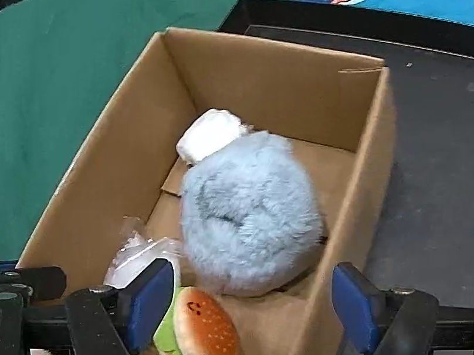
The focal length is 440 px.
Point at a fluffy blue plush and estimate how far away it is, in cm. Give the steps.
Location: (250, 217)
Endpoints: (219, 150), (277, 286)
Apparent size = √((277 − 219)² + (286 − 150)²) = 148 px
True size ≈ 8.2 cm
Distance from the camera = focal length × true size / apparent size = 440 × 8.2 / 148 = 24.4 cm
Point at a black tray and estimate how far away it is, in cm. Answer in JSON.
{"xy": [456, 74], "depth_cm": 32.5}
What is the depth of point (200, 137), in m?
0.296
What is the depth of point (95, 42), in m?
0.442
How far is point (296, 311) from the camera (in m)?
0.250
